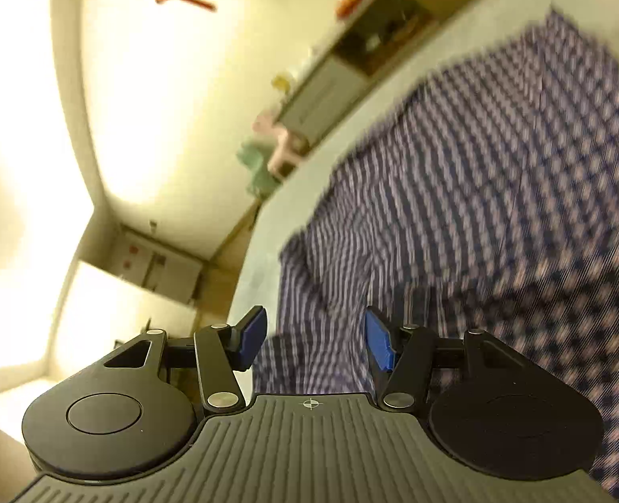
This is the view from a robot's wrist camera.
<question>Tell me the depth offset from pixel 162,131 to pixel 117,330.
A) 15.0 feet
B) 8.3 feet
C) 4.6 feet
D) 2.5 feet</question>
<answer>C) 4.6 feet</answer>
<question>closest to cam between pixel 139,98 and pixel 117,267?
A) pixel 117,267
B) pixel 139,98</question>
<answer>B) pixel 139,98</answer>
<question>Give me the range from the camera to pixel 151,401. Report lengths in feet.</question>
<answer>0.2 feet.</answer>
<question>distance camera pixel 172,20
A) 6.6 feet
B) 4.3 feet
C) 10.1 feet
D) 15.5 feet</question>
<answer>B) 4.3 feet</answer>
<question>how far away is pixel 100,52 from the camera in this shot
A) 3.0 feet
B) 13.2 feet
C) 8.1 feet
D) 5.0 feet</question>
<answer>D) 5.0 feet</answer>
